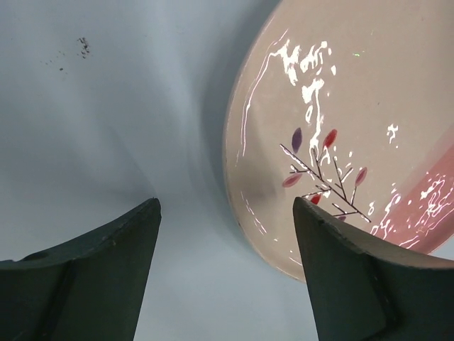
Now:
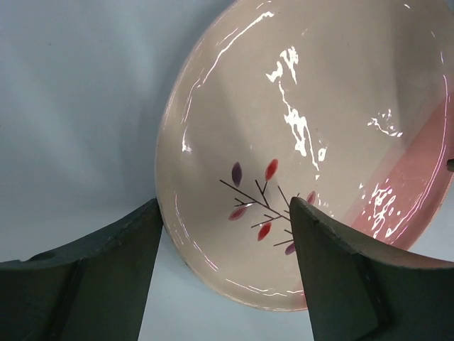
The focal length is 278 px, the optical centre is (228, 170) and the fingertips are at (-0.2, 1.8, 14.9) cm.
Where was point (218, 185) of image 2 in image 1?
[277, 149]
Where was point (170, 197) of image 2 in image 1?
[233, 154]
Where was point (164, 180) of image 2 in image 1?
[229, 137]
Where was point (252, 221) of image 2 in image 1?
[304, 190]
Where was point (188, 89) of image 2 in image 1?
[267, 45]
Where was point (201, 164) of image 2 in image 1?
[265, 126]
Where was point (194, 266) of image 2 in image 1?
[245, 227]
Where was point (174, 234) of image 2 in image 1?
[232, 192]
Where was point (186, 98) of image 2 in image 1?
[264, 54]
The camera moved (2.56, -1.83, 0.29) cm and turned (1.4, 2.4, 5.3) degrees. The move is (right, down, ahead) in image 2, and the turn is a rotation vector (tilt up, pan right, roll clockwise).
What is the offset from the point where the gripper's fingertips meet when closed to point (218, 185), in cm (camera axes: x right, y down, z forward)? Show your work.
In image 1: (277, 149)
Lens distortion: small
Corrected for the turn = (277, 149) rotated by (-1.4, -2.4, -5.3) degrees = (263, 152)
Disparity in x = 263 − 218 = 45 px
Pixels from centre = 263 − 228 = 35 px
Depth = (focal length × move right − pixels from centre × move ahead) / disparity = (278 × 2.56 − 35 × 0.29) / 45 = (711.68 − 10.15) / 45 = 701.53 / 45 = 15.6 cm
Right of the camera = (x − centre x) × depth / focal length = (218 − 228) × 15.6 / 278 = -0.6 cm
Down from the camera = (y − centre y) × depth / focal length = (185 − 170) × 15.6 / 278 = 0.8 cm
From the fingertips = (right, down, depth) − fingertips = (-0.6, 0.8, 15.6) − (-0.2, 1.8, 14.9) = (-0.4, -1.0, 0.7) cm
Would the fingertips close on that exact spot? maybe
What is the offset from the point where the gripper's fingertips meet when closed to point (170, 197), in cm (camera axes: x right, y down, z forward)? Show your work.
In image 1: (233, 154)
Lens distortion: small
Corrected for the turn = (233, 154) rotated by (-1.4, -2.4, -5.3) degrees = (220, 161)
Disparity in x = 220 − 170 = 50 px
Pixels from centre = 220 − 228 = -8 px
Depth = (focal length × move right − pixels from centre × move ahead) / disparity = (278 × 2.56 − (-8) × 0.29) / 50 = (711.68 − (-2.32)) / 50 = 714 / 50 = 14.3 cm
Right of the camera = (x − centre x) × depth / focal length = (170 − 228) × 14.3 / 278 = -3.0 cm
Down from the camera = (y − centre y) × depth / focal length = (197 − 170) × 14.3 / 278 = 1.4 cm
From the fingertips = (right, down, depth) − fingertips = (-3.0, 1.4, 14.3) − (-0.2, 1.8, 14.9) = (-2.8, -0.4, -0.6) cm
Would the fingertips close on that exact spot? maybe
